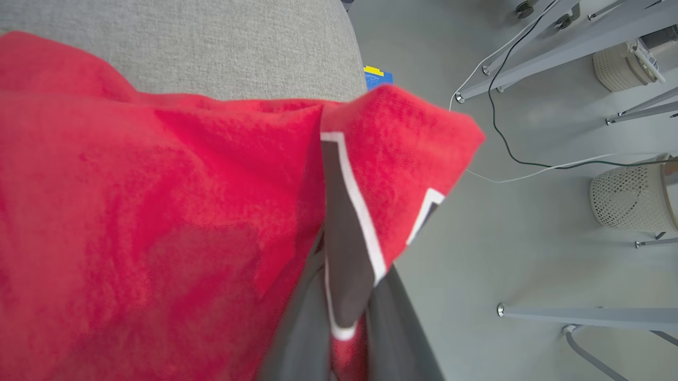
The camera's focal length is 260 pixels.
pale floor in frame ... yes
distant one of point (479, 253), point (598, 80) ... point (598, 80)
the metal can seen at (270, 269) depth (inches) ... not in the image
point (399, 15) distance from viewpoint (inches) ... 38.8
